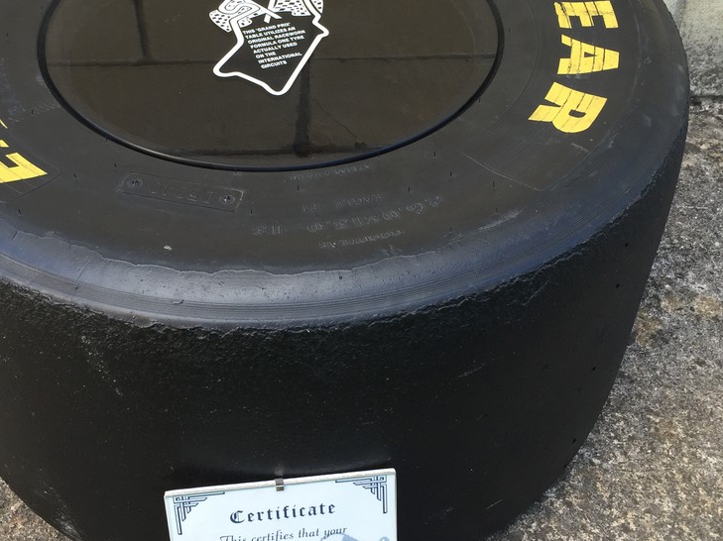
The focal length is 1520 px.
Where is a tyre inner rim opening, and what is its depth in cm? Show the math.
Position in the image: (269, 45)
Opposite edges: (40, 49), (497, 38)
Apparent size = √((497 - 40)² + (49 - 38)²) = 457 px
Actual size ≈ 39.7 cm
Distance = focal length · actual size / apparent size = 1520 · 39.7 / 457 = 132.0 cm
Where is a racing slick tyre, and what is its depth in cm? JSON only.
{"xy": [275, 189], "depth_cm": 116.3}
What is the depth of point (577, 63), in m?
1.275
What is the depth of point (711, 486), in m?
1.414
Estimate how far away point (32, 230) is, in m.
1.138
